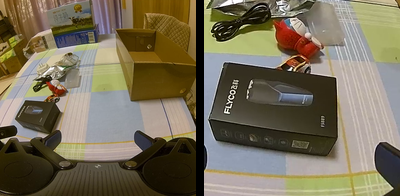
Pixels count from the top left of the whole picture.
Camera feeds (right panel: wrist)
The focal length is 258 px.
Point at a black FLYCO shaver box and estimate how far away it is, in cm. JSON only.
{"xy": [276, 110], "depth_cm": 25.3}
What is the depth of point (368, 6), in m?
0.487
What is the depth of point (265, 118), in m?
0.247
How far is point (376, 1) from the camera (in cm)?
50.5
